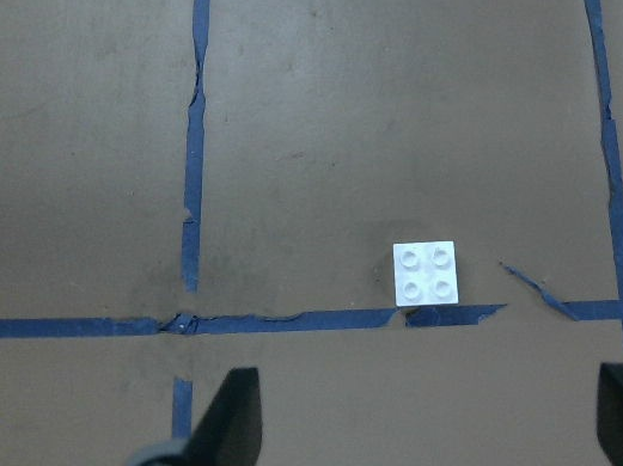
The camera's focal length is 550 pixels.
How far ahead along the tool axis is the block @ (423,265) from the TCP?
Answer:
4.9in
